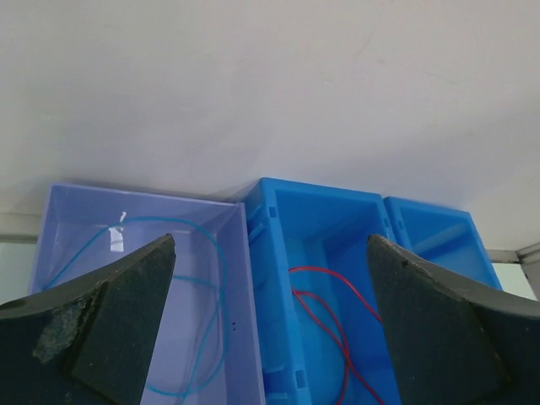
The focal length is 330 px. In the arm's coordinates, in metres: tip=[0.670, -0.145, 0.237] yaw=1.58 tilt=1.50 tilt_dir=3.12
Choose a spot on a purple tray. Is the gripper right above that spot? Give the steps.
Purple tray: pixel (78, 210)
Spot straight below the gripper: (170, 341)
Gap right in the picture: about -0.106 m
Gap up in the picture: about 0.094 m
Picture right, in the arm's axes = (cos(yaw), sin(yaw)) = (cos(1.58), sin(1.58)) = (-0.009, 1.000)
Picture up, in the arm's axes = (-sin(yaw), cos(yaw)) = (-1.000, -0.009)
Move = gap right * picture right + gap up * picture up = -0.106 * (-0.009, 1.000) + 0.094 * (-1.000, -0.009) = (-0.093, -0.107) m
Goal = tip + move = (0.670, -0.145) + (-0.093, -0.107) = (0.577, -0.252) m
Distance to move = sqrt((-0.093)^2 + (-0.107)^2) = 0.142 m
Lined up (within 0.02 m)? 0.142 >= 0.02, so no
